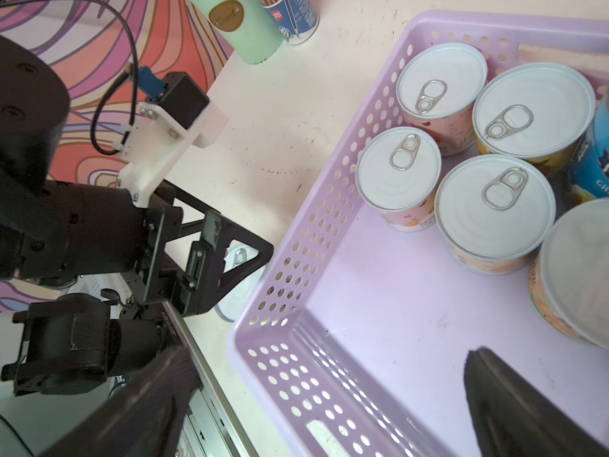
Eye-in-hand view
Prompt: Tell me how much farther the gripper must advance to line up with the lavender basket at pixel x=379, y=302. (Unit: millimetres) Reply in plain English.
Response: The gripper's remaining advance to be level with the lavender basket at pixel x=379, y=302 is 148 mm.

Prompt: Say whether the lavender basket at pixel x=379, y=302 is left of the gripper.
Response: No.

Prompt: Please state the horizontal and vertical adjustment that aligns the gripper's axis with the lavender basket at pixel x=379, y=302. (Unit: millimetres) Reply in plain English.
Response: Aligning the claw with the lavender basket at pixel x=379, y=302 in the gripper's frame takes 44 mm to the right and 119 mm down.

